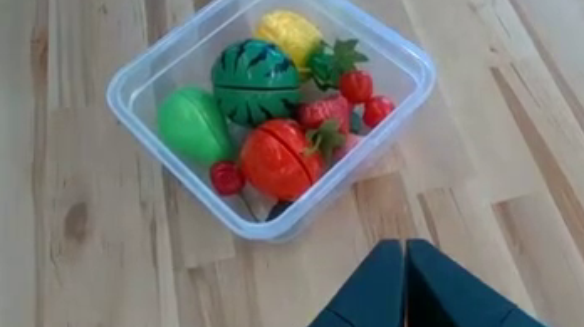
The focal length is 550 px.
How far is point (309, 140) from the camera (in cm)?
36.0
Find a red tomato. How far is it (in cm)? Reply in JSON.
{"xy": [281, 166], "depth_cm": 35.0}
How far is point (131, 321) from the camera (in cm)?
35.7
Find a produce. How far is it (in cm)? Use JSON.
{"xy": [254, 72], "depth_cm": 36.5}
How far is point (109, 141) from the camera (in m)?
0.421
